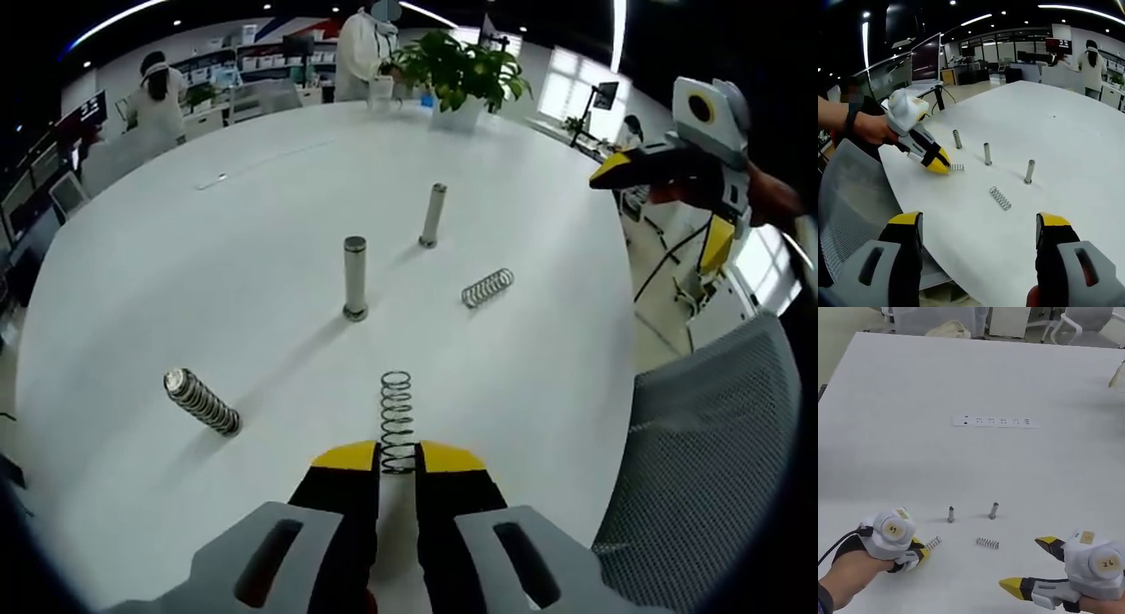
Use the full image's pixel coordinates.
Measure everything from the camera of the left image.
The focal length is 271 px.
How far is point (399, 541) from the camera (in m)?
0.098
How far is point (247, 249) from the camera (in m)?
0.212
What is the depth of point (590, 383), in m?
0.167
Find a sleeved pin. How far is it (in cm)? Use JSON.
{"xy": [202, 399], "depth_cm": 8.9}
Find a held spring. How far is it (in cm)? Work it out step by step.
Location: (396, 416)
Opposite edges: (381, 422), (413, 422)
Size in the image = 413 - 381 = 32 px
Physical size ~ 1.7 cm
Depth = focal length * physical size / size in the image = 271 * 1.7 / 32 = 14.4 cm
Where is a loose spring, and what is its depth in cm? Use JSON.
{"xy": [487, 286], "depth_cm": 20.7}
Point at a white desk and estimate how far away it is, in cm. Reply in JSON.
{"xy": [254, 192], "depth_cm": 28.2}
